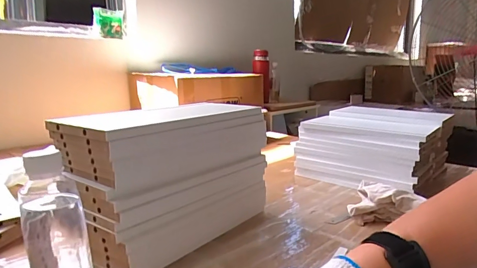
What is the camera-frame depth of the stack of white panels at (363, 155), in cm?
92.8
